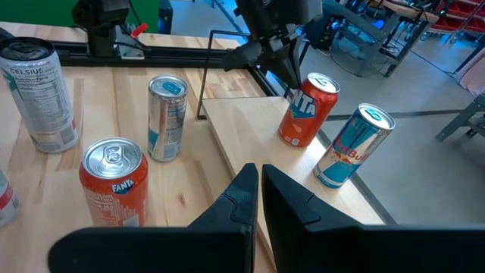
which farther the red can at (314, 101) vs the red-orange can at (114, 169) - the red can
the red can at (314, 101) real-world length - 129 millimetres
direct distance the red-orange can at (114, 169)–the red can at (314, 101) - 289 millimetres
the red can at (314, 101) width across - 63 millimetres
